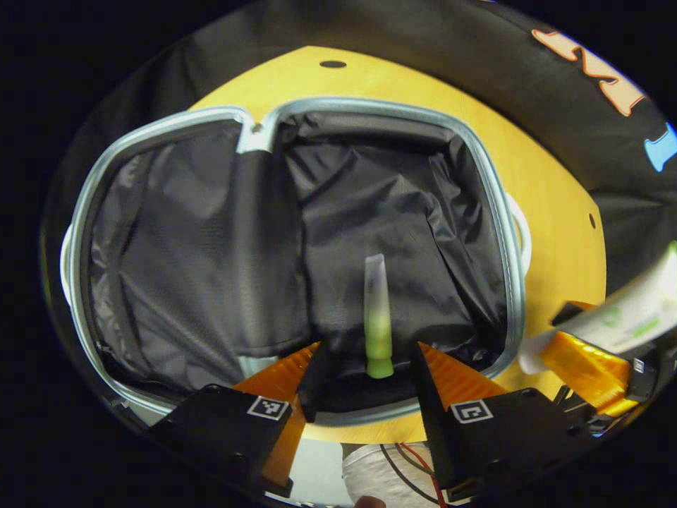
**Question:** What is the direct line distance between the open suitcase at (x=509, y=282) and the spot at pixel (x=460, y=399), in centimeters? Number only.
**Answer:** 17.0

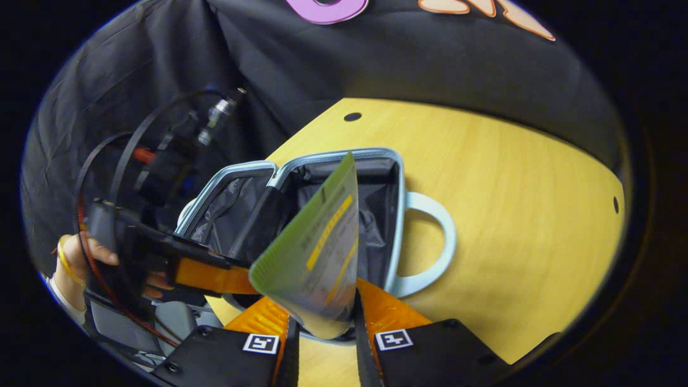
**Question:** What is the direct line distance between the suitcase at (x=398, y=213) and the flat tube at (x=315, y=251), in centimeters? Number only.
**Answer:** 18.9

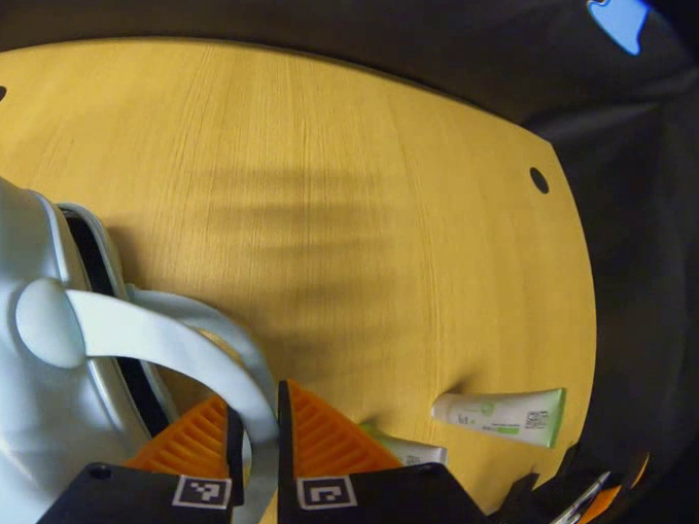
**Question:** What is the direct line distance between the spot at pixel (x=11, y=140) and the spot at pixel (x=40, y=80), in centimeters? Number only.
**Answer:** 11.9

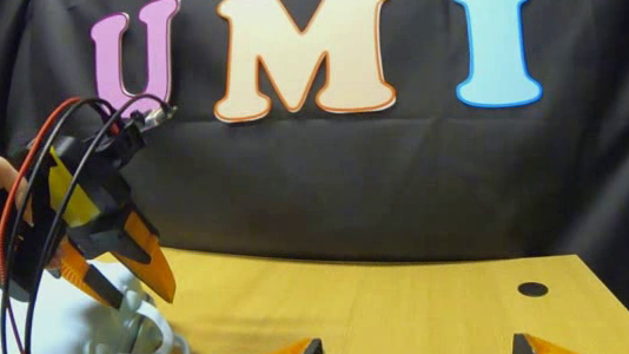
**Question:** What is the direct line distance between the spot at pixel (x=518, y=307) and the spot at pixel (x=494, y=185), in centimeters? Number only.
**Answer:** 28.0

